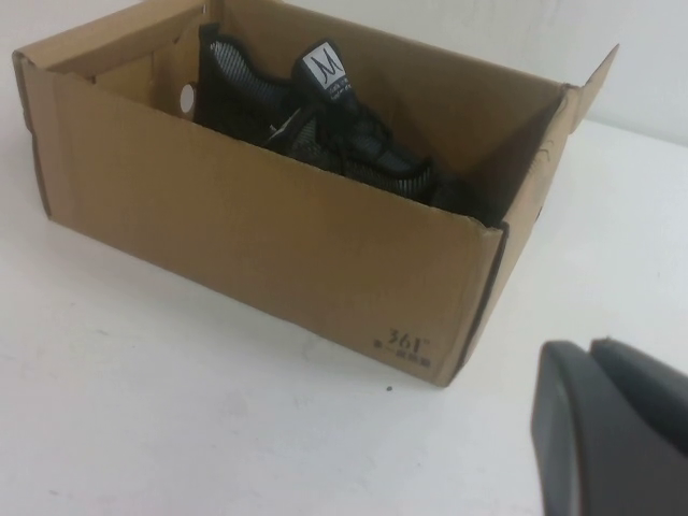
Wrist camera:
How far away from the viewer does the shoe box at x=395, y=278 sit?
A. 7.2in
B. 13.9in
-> B
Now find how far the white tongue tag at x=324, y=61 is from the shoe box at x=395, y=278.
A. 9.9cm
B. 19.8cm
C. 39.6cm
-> B
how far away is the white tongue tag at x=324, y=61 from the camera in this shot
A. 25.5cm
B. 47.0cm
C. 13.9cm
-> B
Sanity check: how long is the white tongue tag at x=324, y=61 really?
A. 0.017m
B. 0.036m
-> B
